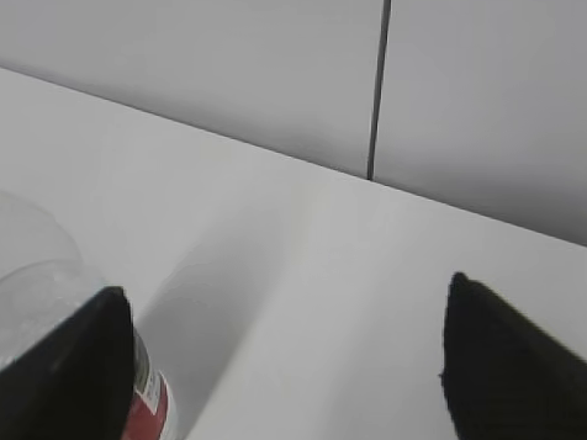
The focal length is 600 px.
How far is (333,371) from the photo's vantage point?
1.153 feet

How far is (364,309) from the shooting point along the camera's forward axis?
37.4 centimetres

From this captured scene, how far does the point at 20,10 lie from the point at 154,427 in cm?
34.6

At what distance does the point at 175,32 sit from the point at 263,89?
0.072 m

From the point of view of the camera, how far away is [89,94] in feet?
1.633

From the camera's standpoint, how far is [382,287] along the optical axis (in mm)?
383

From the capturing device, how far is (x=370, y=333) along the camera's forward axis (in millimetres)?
365

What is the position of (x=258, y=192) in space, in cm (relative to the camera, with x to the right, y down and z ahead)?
(-2.5, -1.9, 43.1)

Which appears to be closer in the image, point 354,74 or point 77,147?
point 354,74

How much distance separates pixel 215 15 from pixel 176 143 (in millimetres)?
108

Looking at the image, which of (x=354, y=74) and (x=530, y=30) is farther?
(x=354, y=74)

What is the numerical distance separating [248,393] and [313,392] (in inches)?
1.45

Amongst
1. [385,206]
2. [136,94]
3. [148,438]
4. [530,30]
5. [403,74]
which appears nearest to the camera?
[148,438]

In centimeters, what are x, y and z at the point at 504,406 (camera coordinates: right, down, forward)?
(3.3, 2.9, 9.7)

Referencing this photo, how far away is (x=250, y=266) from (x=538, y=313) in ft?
0.587

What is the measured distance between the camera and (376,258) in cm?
39.6

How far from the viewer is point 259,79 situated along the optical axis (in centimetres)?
42.5

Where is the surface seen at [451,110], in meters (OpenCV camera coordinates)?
(0.101, -0.070, 0.383)

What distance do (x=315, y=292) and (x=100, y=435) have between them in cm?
28.6

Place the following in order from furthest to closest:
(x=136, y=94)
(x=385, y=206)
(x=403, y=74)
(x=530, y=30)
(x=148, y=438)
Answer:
(x=136, y=94) → (x=385, y=206) → (x=403, y=74) → (x=530, y=30) → (x=148, y=438)

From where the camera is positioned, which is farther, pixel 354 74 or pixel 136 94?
pixel 136 94

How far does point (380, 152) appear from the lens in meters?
0.437

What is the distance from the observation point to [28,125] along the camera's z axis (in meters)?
0.479
